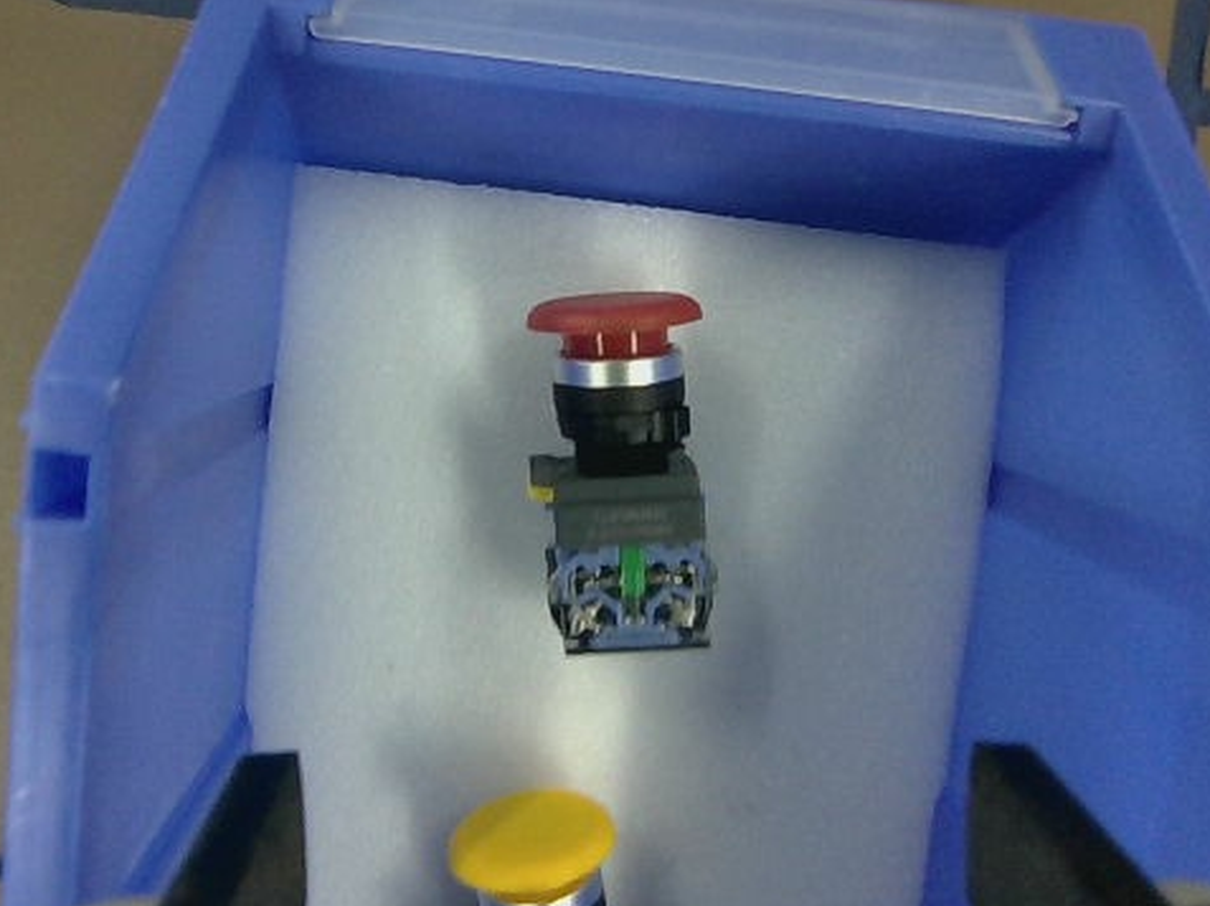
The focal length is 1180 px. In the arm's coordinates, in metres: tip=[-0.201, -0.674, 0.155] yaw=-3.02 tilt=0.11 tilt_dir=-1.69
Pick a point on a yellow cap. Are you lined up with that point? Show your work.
Yellow cap: pixel (533, 851)
Where the gripper would land: (587, 623)
Gap right in the image ≈ -0.013 m
Gap up in the image ≈ -0.053 m
Image right, in the arm's axes = (cos(yaw), sin(yaw)) = (cos(-3.02), sin(-3.02)) = (-0.993, -0.121)
Image up, in the arm's axes = (-sin(yaw), cos(yaw)) = (0.121, -0.993)
Move = gap right × image right + gap up × image up = -0.013 × (-0.993, -0.121) + (-0.053) × (0.121, -0.993) = (0.006, 0.054) m
New position = tip + move = (-0.201, -0.674) + (0.006, 0.054) = (-0.195, -0.620) m
Length of the move = √(0.006² + 0.054²) = 0.054 m
Lined up (within 0.02 m)? 0.054 ≥ 0.02, so no
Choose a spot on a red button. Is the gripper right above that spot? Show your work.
Red button: pixel (620, 488)
Where the gripper would land: (587, 623)
Gap right in the image ≈ 0.008 m
Gap up in the image ≈ 0.029 m
Image right, in the arm's axes = (cos(yaw), sin(yaw)) = (cos(-3.02), sin(-3.02)) = (-0.993, -0.121)
Image up, in the arm's axes = (-sin(yaw), cos(yaw)) = (0.121, -0.993)
Move = gap right × image right + gap up × image up = 0.008 × (-0.993, -0.121) + 0.029 × (0.121, -0.993) = (-0.004, -0.030) m
New position = tip + move = (-0.201, -0.674) + (-0.004, -0.030) = (-0.205, -0.704) m
Length of the move = √((-0.004)² + (-0.030)²) = 0.030 m
Lined up (within 0.02 m)? 0.030 ≥ 0.02, so no
